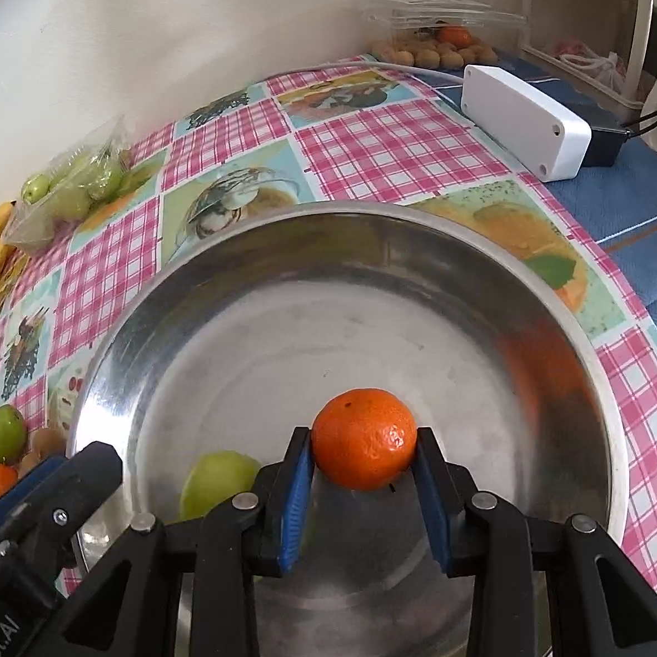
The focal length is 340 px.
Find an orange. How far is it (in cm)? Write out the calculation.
Position in the image: (364, 431)
Edge pixels: (311, 439), (415, 439)
Span in pixels = 415 - 311 = 104 px
Actual span: about 3.4 cm
Distance = focal length * actual span / span in pixels = 340 * 3.4 / 104 = 11.1 cm
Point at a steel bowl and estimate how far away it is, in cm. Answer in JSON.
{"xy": [287, 310], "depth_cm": 16.4}
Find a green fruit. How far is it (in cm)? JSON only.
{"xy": [225, 473], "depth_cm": 10.5}
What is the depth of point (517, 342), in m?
0.126
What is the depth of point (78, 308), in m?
0.203
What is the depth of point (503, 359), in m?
0.132
